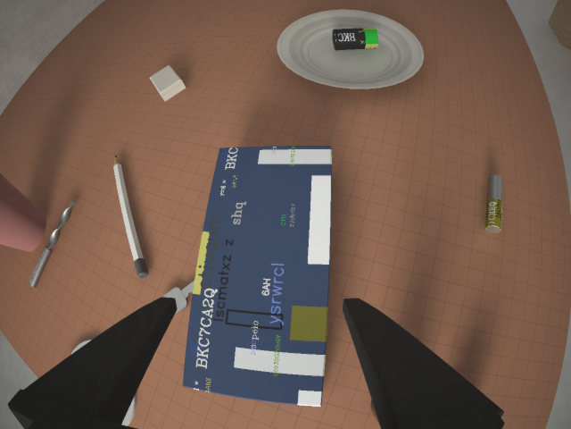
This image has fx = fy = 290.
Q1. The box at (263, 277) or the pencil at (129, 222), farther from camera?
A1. the pencil

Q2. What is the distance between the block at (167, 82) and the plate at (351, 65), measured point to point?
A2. 21.3 cm

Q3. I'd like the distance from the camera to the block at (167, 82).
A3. 30.0 cm

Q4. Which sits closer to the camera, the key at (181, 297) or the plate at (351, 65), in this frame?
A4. the key

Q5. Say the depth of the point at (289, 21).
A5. 34.8 cm

